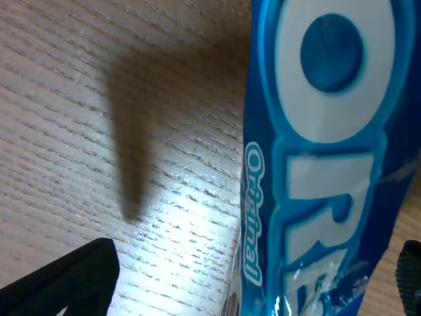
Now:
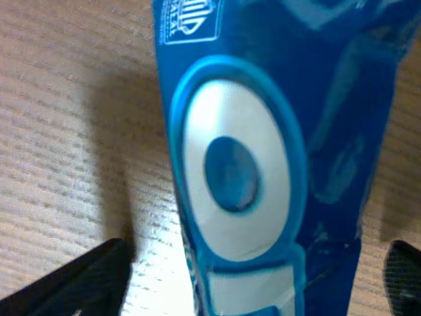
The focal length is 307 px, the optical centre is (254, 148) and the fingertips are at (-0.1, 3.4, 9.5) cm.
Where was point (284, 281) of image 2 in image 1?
[364, 170]
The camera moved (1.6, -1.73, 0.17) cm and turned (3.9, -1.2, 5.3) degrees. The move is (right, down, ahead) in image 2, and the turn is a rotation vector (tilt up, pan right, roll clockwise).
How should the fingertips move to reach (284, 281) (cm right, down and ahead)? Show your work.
In image 1: (364, 170)
Lens distortion: small
Corrected for the turn = (364, 170) rotated by (-3.9, 1.2, -5.3) degrees = (375, 181)
Parallax in y = 181 − 281 = -100 px
Pixels from centre = 181 − 148 = 33 px
Depth = (focal length × move down − pixels from centre × move ahead) ÷ parallax = (307 × (-1.73) − 33 × 0.17) ÷ (-100) = (-531.11 − 5.61) ÷ (-100) = -536.72 ÷ (-100) = 5.4 cm
Right of the camera = (x − centre x) × depth ÷ focal length = (284 − 254) × 5.4 ÷ 307 = 0.5 cm
Down from the camera = (y − centre y) × depth ÷ focal length = (281 − 148) × 5.4 ÷ 307 = 2.3 cm
From the fingertips = (right, down, depth) − fingertips = (0.5, 2.3, 5.4) − (-0.1, 3.4, 9.5) = (0.6, -1.1, -4.1) cm
Between the fingers? no
